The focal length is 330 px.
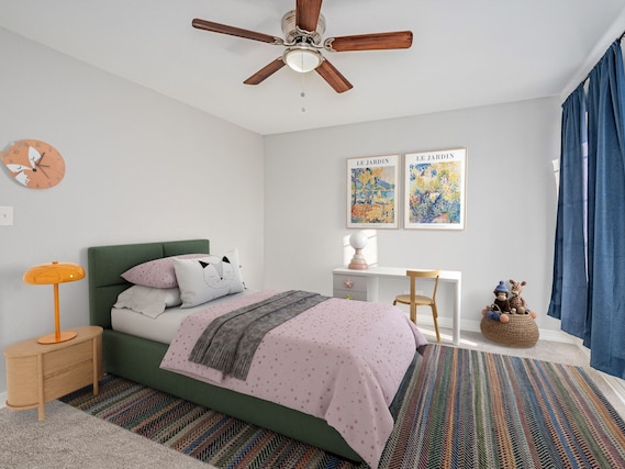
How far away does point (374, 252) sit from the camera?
443cm

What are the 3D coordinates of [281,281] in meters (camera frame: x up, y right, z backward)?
(-0.72, -0.47, -5.06)

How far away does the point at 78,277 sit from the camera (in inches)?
91.4

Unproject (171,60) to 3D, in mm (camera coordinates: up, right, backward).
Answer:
(1439, -1167, -2731)

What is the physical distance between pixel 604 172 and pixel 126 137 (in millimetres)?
3910

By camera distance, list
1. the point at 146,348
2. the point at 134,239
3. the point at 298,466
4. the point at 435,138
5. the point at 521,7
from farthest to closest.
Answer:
the point at 435,138 → the point at 134,239 → the point at 146,348 → the point at 521,7 → the point at 298,466

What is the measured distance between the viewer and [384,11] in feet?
6.88

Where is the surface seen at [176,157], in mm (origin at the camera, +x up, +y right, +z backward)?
(845, -1498, -3620)

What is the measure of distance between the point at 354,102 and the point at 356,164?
3.11 ft

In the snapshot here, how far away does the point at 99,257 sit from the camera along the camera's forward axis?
2.78 m

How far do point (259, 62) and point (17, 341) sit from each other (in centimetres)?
282

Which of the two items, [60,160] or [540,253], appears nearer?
[60,160]

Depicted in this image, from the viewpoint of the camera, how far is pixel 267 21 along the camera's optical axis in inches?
86.7

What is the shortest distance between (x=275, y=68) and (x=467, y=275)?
314 centimetres

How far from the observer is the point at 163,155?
346 cm

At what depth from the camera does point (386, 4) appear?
80.0 inches

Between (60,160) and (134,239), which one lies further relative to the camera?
(134,239)

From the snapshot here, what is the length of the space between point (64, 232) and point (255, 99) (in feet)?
7.25

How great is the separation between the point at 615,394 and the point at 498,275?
1.55 metres

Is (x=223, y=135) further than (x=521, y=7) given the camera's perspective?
Yes

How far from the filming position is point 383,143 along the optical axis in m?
4.34

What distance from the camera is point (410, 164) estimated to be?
13.6 feet

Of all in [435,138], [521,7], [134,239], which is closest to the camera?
[521,7]
